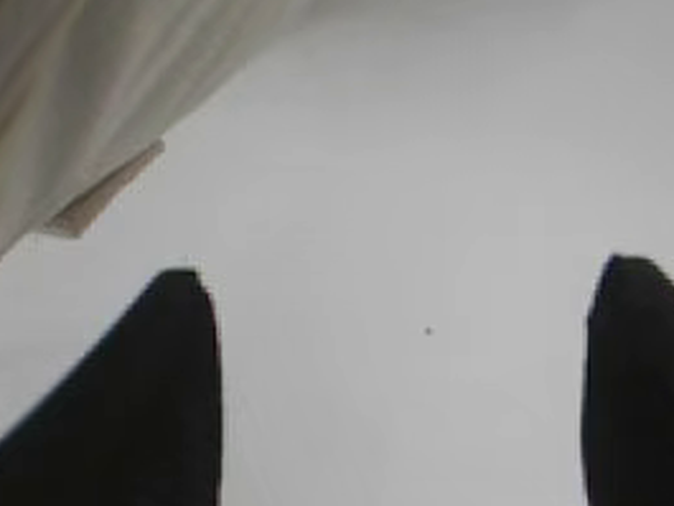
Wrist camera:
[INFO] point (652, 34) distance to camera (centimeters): 21.0
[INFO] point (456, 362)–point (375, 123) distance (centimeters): 5.1
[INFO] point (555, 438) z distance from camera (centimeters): 25.2
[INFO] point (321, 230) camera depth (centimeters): 25.1
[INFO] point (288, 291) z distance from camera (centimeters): 26.0
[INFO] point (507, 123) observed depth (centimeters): 22.7
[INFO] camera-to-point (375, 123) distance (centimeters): 23.7
